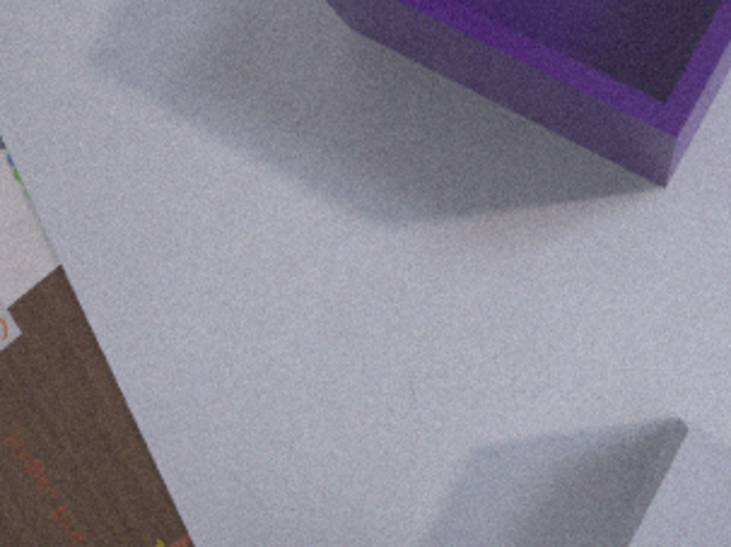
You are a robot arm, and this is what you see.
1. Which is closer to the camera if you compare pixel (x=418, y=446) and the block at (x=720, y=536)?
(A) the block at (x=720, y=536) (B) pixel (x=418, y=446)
(A) the block at (x=720, y=536)
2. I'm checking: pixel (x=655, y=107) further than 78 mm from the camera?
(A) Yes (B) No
(A) Yes
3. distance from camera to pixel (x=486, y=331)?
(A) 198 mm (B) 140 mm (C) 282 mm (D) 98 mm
(A) 198 mm
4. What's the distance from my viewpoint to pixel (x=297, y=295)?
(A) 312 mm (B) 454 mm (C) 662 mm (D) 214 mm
(D) 214 mm
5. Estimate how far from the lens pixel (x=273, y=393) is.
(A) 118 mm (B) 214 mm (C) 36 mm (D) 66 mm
(B) 214 mm
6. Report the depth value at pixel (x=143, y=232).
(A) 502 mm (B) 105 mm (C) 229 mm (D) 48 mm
(C) 229 mm
